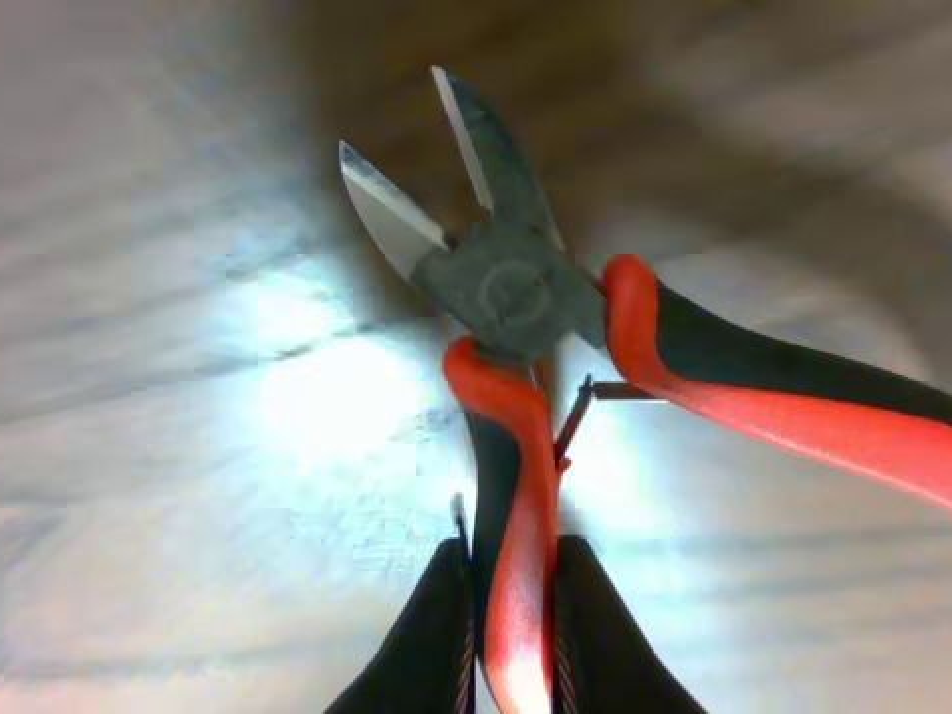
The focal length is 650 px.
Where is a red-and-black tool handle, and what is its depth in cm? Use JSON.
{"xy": [504, 405], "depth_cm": 8.3}
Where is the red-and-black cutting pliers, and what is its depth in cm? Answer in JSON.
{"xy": [835, 409], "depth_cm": 8.2}
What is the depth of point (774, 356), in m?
0.083
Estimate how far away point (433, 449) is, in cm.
10.8
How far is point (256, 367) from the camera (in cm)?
9.8
